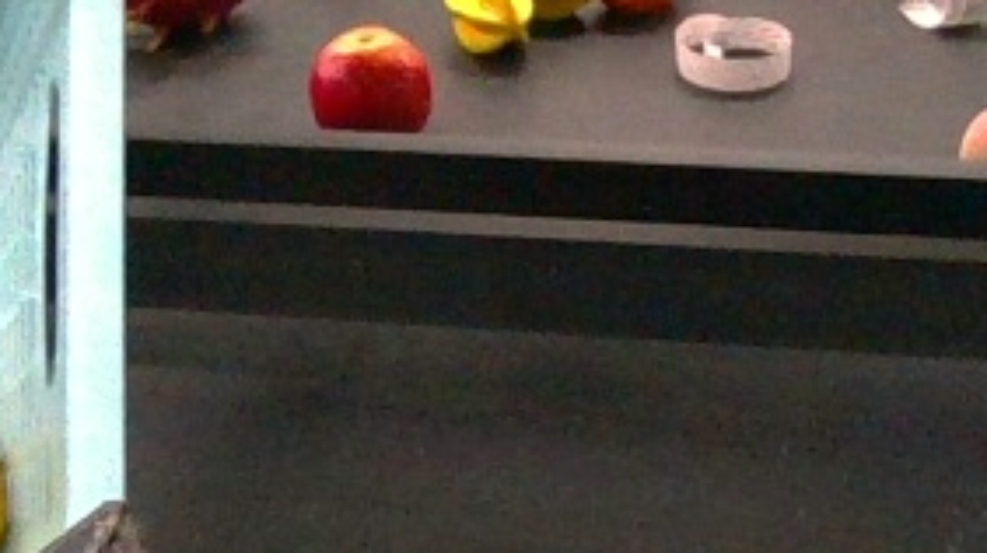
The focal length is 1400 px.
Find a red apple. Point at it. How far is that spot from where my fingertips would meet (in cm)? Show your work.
Where the fingertips would meet: pixel (684, 537), depth ≈ 10.0 cm
Red apple: pixel (369, 75), depth ≈ 103.9 cm
Ahead = object depth - fingertip depth = 103.9 - 10.0 = 93.9 cm
Right of the fingertips ≈ -16.1 cm
Down from the fingertips ≈ -13.3 cm
Straight-line distance = sqrt(ahead^2 + right^2 + down^2) = sqrt(93.9^2 + (-16.1)^2 + (-13.3)^2) = 96.2 cm
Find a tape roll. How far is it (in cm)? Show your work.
Pixel: (733, 57)
Opposite edges: (677, 54), (789, 54)
Apparent size = 789 - 677 = 112 px
Actual size ≈ 9.3 cm
Distance from the camera = focal length * actual size / apparent size = 1400 * 9.3 / 112 = 116.3 cm
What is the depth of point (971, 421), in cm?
77.2
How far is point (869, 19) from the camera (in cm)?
125.0
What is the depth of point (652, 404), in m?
0.791
